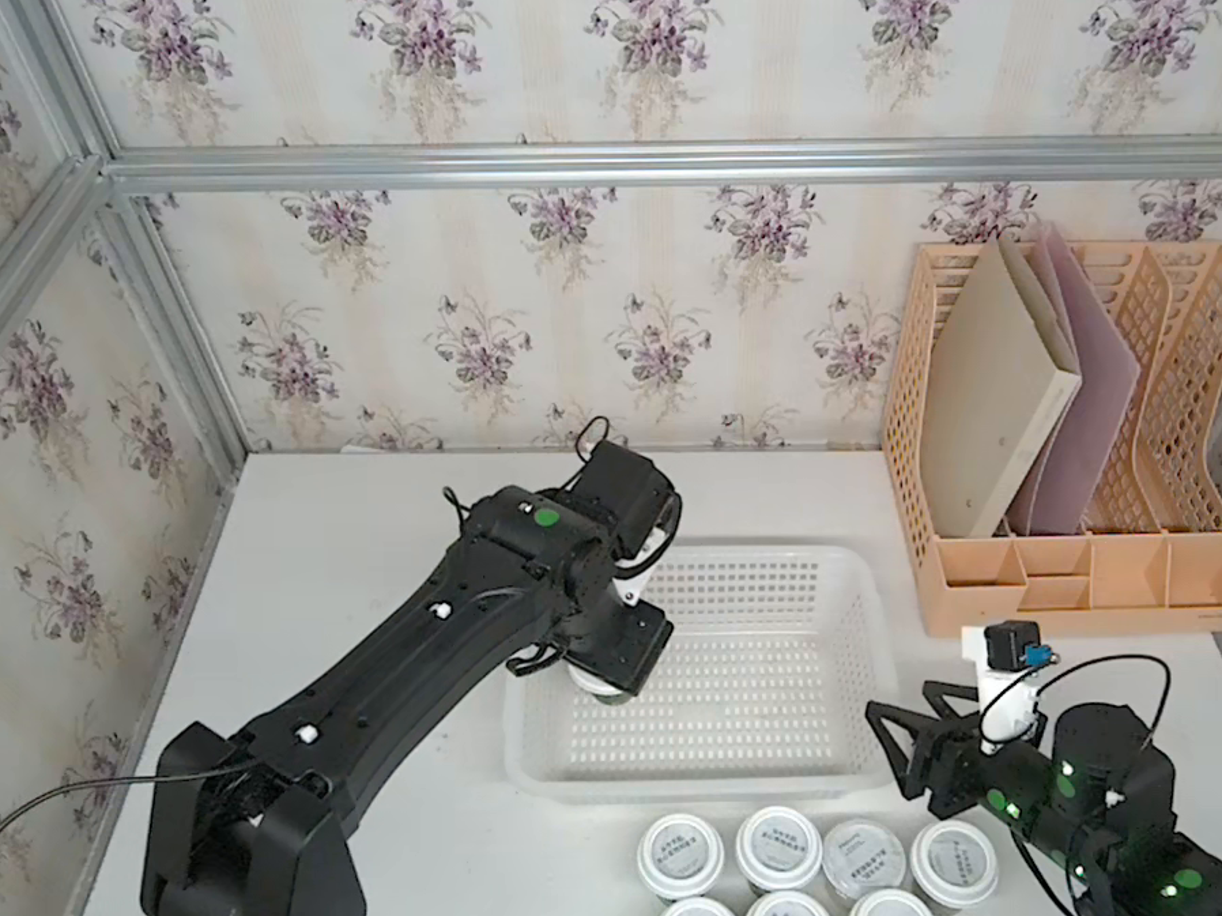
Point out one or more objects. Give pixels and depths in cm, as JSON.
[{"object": "beige folder", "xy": [1003, 342], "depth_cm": 95.9}, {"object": "peach plastic file organizer", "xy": [1051, 410], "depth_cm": 90.1}, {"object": "purple folder", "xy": [1056, 486], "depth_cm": 105.4}]
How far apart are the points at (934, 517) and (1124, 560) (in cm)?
20.9
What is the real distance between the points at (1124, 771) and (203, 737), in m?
0.497
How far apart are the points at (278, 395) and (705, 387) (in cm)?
52.1
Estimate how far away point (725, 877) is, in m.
0.826
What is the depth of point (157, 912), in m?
0.487
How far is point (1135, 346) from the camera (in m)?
1.082
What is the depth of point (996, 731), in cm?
70.2
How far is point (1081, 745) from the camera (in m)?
0.614
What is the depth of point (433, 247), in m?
1.057
